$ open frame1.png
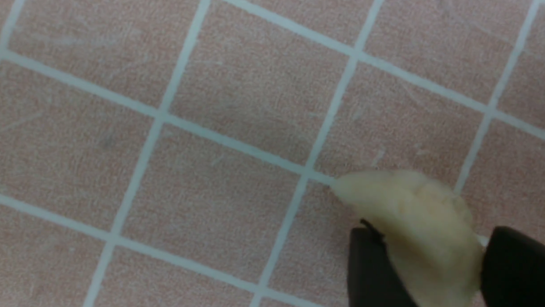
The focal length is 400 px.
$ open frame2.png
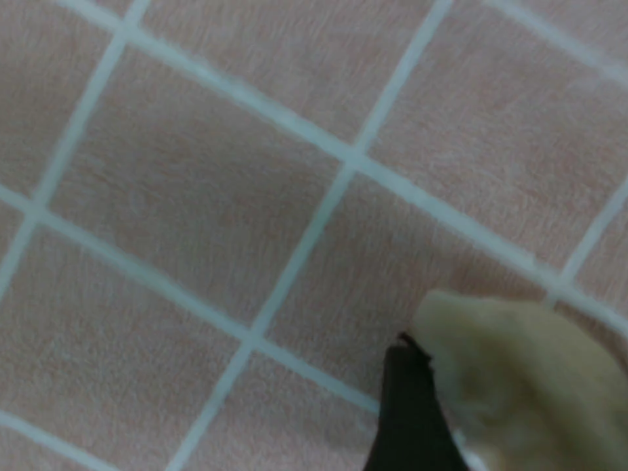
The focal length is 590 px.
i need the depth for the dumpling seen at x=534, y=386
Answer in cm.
10.2 centimeters
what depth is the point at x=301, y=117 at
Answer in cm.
12.2 centimeters
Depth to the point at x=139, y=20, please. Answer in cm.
11.8 centimeters
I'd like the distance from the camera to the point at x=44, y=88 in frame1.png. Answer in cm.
12.8 centimeters
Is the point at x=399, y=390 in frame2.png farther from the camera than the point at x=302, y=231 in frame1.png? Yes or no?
no
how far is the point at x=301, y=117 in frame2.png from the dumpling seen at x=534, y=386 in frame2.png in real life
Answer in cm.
6.8 centimeters
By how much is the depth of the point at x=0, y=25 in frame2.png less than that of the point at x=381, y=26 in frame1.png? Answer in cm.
2.2 centimeters
